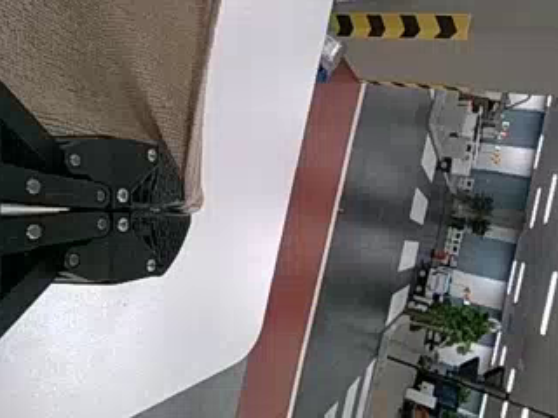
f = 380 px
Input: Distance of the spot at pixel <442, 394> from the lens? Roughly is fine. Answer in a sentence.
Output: The range from the camera to the spot at pixel <442, 394> is 10.8 metres.
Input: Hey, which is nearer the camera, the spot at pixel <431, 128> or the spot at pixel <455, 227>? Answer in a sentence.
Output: From the camera's viewpoint, the closer of the spot at pixel <431, 128> and the spot at pixel <455, 227> is the spot at pixel <431, 128>.
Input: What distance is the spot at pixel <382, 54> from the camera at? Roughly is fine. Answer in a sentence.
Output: The distance between the lens and the spot at pixel <382, 54> is 2.3 metres.
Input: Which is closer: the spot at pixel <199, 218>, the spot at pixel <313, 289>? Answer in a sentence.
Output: Weighing the spot at pixel <199, 218> against the spot at pixel <313, 289> for camera distance, the nearer is the spot at pixel <199, 218>.
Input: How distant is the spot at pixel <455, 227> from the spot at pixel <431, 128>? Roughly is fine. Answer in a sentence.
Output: Measured in 3D, the distance from the spot at pixel <431, 128> to the spot at pixel <455, 227> is 7.4 metres.
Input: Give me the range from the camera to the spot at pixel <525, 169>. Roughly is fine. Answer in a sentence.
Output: The scene depth at the spot at pixel <525, 169> is 11.3 metres.
